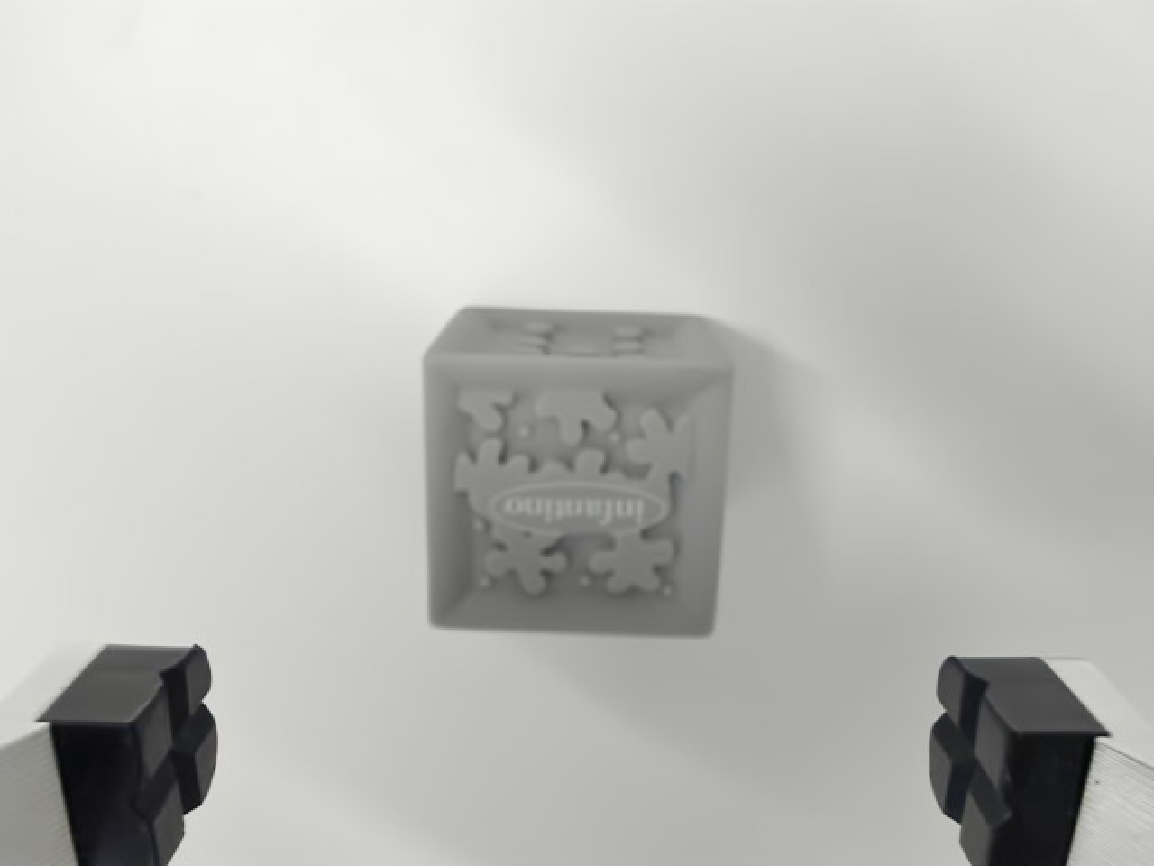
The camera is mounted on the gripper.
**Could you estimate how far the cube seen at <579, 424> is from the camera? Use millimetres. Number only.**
162

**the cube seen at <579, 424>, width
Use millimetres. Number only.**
54

